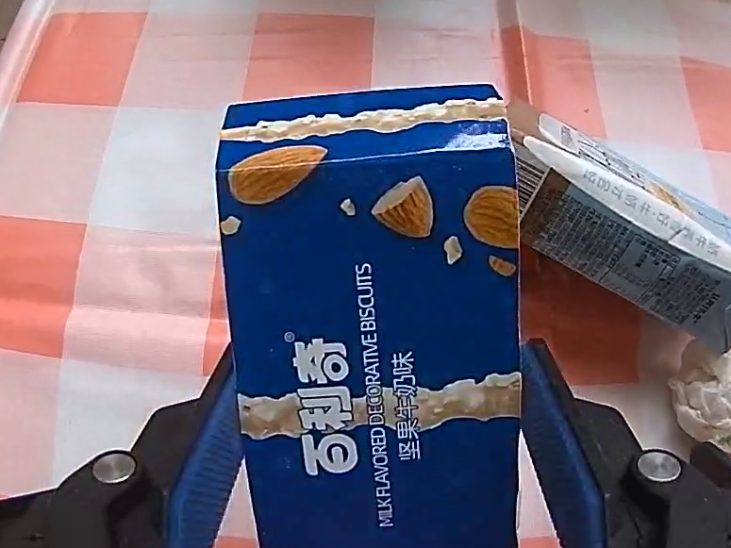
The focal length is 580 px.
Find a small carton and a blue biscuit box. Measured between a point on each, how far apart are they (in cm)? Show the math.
Small carton: pixel (595, 211), depth ≈ 18.2 cm
Blue biscuit box: pixel (370, 215), depth ≈ 10.2 cm
Offset across the image ≈ 7.1 cm
Depth offset = 18.2 - 10.2 = 8.0 cm
Total distance = √(offset across the image² + depth offset²) = √(7.1² + 8.0²) = 10.7 cm
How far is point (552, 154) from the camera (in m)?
0.182
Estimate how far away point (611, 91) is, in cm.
26.7
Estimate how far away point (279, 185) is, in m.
0.102
